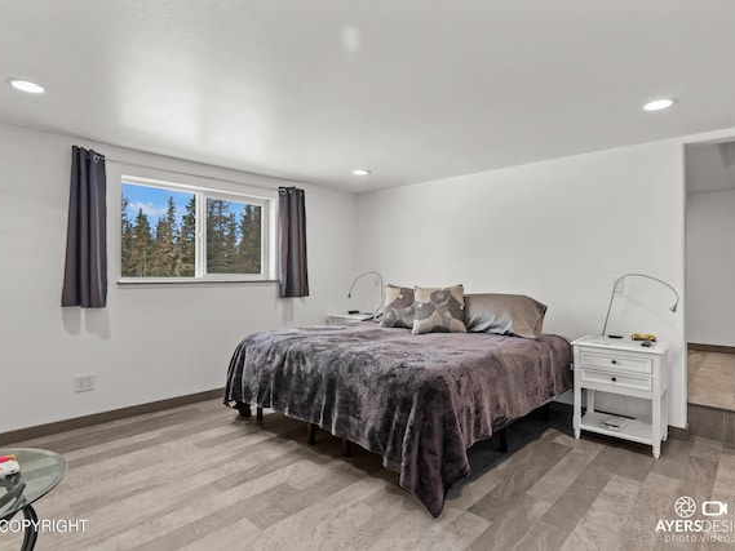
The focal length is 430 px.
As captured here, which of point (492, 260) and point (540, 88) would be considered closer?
point (540, 88)

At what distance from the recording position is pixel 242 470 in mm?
2567

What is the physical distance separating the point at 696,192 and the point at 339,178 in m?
4.46

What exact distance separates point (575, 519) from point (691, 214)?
195 inches

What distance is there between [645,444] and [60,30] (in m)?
4.04

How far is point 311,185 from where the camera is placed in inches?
193

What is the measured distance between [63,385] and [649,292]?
4.46 meters

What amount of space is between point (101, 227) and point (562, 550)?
3.59 meters

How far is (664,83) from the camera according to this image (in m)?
2.29

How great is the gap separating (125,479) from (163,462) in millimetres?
250

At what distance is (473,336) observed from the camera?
3.38 metres

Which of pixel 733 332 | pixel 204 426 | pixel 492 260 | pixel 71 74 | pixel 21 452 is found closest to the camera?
pixel 21 452

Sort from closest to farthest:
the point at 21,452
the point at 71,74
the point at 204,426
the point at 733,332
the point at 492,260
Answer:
1. the point at 21,452
2. the point at 71,74
3. the point at 204,426
4. the point at 492,260
5. the point at 733,332

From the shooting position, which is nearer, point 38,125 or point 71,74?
point 71,74

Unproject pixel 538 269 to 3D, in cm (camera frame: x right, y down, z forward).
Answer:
(153, -6, 391)

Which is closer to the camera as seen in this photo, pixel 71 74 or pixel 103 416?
pixel 71 74

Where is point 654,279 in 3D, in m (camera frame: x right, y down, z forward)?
(2.16, 0.03, 3.29)

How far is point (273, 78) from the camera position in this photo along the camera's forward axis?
7.24 feet

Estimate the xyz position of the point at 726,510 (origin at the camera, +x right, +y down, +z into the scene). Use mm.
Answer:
(1780, 1166, 2171)

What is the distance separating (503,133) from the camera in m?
3.11

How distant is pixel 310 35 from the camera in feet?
5.96

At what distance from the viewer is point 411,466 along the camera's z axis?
6.92 ft

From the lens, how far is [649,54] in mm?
1985
